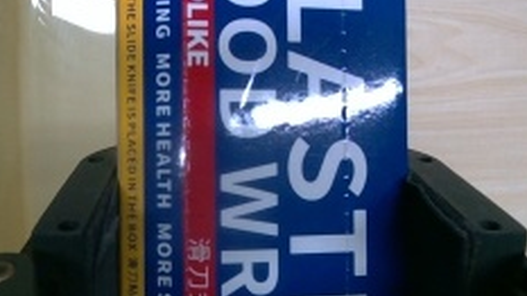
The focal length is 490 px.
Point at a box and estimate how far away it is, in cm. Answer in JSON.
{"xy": [261, 12], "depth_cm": 9.0}
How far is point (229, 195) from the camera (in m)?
0.088
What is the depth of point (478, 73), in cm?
35.4
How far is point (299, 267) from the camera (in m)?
0.089
